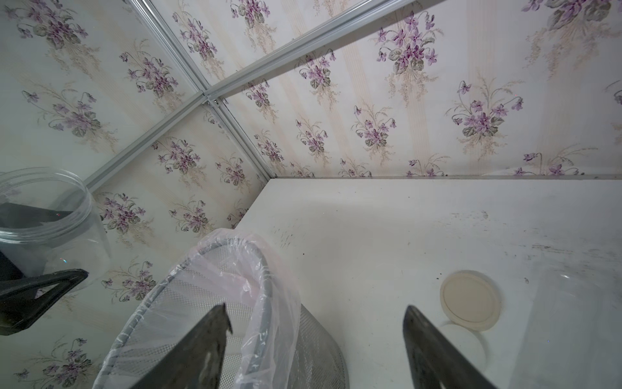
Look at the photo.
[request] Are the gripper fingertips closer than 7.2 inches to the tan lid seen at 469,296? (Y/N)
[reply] N
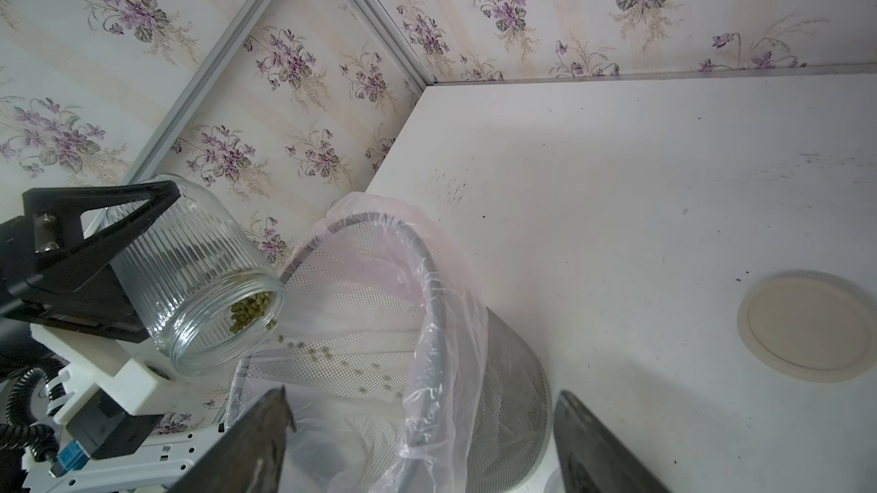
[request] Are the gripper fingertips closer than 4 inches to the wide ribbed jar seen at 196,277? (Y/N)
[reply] N
